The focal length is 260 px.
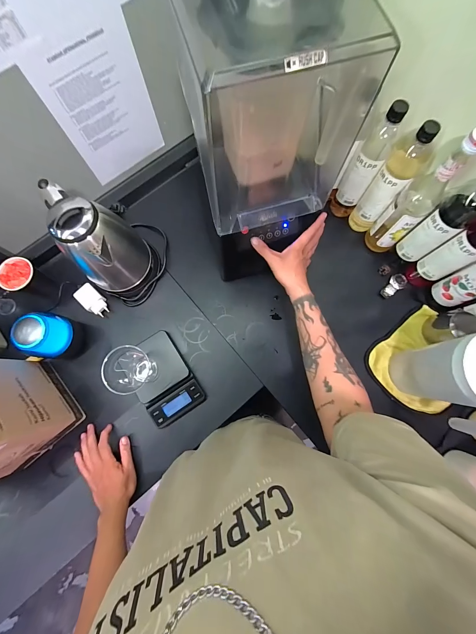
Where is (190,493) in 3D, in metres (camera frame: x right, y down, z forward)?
(-0.063, 0.233, 0.343)

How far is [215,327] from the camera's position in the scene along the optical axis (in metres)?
0.646

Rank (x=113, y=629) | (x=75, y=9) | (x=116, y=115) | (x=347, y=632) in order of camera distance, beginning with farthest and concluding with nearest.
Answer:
(x=116, y=115) > (x=75, y=9) > (x=113, y=629) > (x=347, y=632)

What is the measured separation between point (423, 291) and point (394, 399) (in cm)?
28.2

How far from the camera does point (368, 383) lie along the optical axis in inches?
24.27

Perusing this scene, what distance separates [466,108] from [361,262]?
33.9cm

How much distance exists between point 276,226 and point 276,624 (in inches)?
21.40

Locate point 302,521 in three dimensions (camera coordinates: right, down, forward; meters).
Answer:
(0.052, 0.167, 0.211)

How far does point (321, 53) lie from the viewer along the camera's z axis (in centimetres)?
25.0

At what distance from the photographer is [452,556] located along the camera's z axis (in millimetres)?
158

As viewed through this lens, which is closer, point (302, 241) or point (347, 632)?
point (347, 632)

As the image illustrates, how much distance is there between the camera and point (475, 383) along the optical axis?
1.524 feet

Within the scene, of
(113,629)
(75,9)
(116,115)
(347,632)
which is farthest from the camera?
(116,115)

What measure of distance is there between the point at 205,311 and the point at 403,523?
0.537 metres

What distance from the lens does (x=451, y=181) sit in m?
0.493

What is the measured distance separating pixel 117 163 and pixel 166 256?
0.285 metres

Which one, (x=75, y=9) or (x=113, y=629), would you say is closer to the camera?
(x=113, y=629)

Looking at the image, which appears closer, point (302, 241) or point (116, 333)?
point (302, 241)

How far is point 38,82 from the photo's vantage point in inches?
18.47

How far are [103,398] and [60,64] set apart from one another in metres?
0.667

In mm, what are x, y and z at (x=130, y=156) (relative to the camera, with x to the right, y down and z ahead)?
(-294, -438, 708)

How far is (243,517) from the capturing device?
0.235 metres

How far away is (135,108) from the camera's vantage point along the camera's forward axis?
619 millimetres
